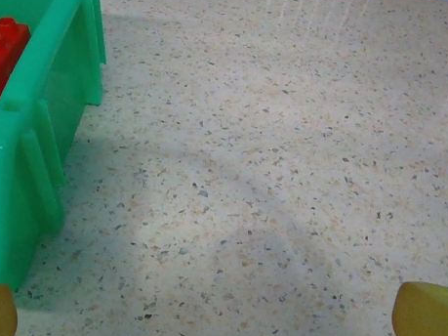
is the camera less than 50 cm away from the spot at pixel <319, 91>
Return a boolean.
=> true
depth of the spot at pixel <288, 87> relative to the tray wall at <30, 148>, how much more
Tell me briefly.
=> By about 14.4 cm.
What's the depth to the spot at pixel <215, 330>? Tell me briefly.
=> Around 15.9 cm.
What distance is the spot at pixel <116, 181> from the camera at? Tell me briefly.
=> About 20.1 cm from the camera.
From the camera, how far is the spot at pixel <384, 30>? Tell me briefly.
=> Maybe 34.2 cm.
